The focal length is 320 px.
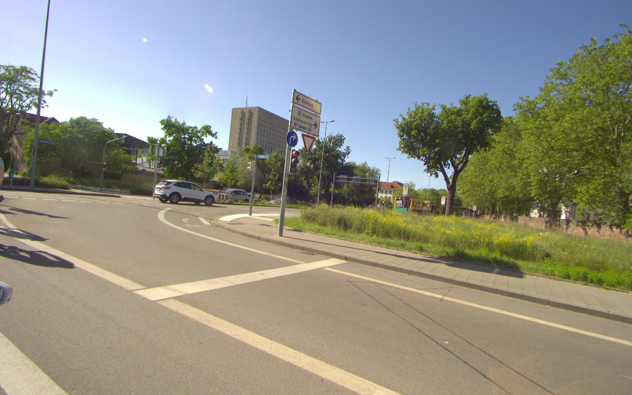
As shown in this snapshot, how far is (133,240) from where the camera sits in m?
8.46

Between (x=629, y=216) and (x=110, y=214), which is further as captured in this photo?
(x=629, y=216)

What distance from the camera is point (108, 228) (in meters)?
9.96

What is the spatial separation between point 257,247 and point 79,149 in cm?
3916

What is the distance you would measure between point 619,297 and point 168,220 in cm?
1528

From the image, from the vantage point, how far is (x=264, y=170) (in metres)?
68.2

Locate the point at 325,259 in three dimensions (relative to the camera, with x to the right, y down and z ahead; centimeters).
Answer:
(23, 148, 939)

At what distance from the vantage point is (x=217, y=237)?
11.1m

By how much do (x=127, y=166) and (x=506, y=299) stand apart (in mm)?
47767

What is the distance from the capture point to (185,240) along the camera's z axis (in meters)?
9.76

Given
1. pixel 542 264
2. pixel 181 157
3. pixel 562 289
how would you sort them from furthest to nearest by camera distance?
pixel 181 157, pixel 542 264, pixel 562 289

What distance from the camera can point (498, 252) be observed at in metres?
11.3

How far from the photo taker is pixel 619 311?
6.77m

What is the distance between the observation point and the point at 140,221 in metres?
12.4

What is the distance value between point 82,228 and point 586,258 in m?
15.5

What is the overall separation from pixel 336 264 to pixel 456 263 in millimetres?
4214

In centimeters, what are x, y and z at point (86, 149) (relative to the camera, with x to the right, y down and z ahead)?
(-2640, -624, 3704)

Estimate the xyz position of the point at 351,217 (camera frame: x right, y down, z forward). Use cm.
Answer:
(161, 51, 1525)

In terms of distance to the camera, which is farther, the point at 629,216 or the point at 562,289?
the point at 629,216

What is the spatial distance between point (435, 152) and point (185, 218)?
18801 mm

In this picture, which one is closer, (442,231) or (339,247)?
(339,247)

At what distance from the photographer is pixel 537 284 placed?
338 inches

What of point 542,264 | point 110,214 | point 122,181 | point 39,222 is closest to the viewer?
point 39,222
